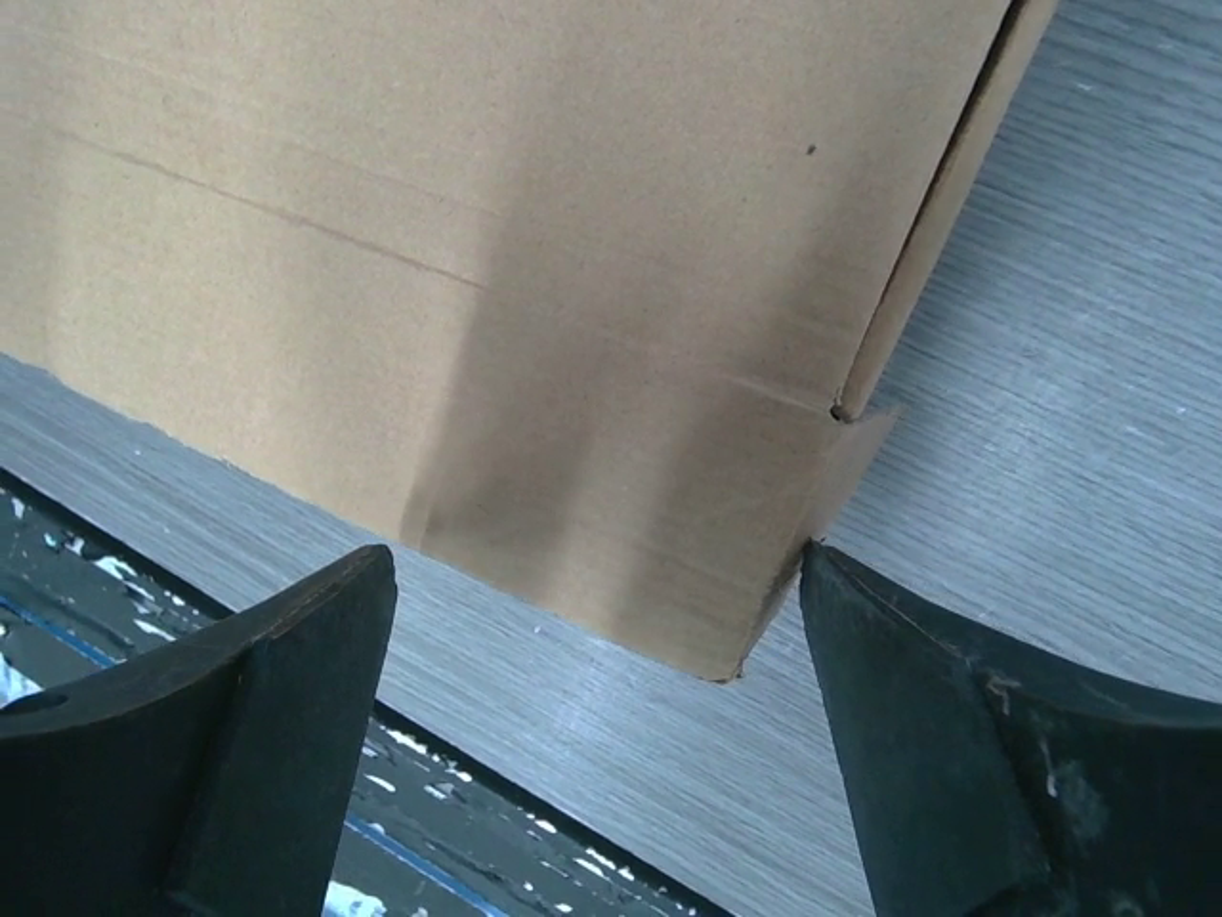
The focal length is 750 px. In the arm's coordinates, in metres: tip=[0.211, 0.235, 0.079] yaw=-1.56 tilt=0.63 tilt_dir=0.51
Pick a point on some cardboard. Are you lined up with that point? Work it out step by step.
Cardboard: pixel (541, 285)
Where the gripper would land, going straight down: (589, 557)
Error right in the image: about -0.006 m
Error up in the image: about 0.053 m
Image right, in the arm's axes = (cos(yaw), sin(yaw)) = (cos(-1.56), sin(-1.56)) = (0.011, -1.000)
Image up, in the arm's axes = (-sin(yaw), cos(yaw)) = (1.000, 0.011)
Move = error right * image right + error up * image up = -0.006 * (0.011, -1.000) + 0.053 * (1.000, 0.011) = (0.053, 0.007) m
Goal = tip + move = (0.211, 0.235) + (0.053, 0.007) = (0.264, 0.242) m
Distance to move = sqrt(0.053^2 + 0.007^2) = 0.053 m
Lined up (within 0.02 m)? 0.053 >= 0.02, so no
